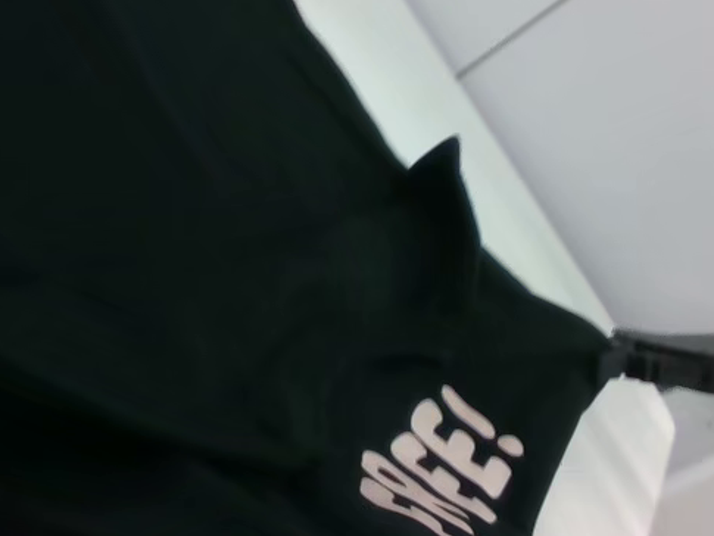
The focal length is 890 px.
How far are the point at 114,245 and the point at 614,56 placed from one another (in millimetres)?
677

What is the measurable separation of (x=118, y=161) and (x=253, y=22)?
19.7 centimetres

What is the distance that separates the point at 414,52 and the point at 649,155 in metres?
0.254

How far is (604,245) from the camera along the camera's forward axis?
3.049 ft

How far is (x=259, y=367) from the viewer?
1.214 ft

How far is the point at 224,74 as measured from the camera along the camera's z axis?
478mm

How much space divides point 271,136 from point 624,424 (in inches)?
16.63

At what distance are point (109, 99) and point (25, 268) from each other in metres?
0.106

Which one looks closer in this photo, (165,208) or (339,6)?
(165,208)

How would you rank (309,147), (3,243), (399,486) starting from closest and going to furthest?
(3,243) < (399,486) < (309,147)

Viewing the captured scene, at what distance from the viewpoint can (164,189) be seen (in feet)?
1.253

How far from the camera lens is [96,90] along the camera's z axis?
376 mm

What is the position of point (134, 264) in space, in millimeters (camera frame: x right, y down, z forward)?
(-87, -1, 346)

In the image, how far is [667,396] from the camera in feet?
3.156

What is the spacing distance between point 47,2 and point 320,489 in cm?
23.2

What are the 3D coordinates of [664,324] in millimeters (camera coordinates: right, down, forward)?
(308, 57, 924)

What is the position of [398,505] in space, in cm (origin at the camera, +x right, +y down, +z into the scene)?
(1.8, 10.5, 39.8)

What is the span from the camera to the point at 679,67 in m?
0.871

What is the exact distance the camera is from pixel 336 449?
0.381m

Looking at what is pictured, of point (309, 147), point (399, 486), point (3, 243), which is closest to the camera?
point (3, 243)

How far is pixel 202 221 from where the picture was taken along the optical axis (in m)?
0.393
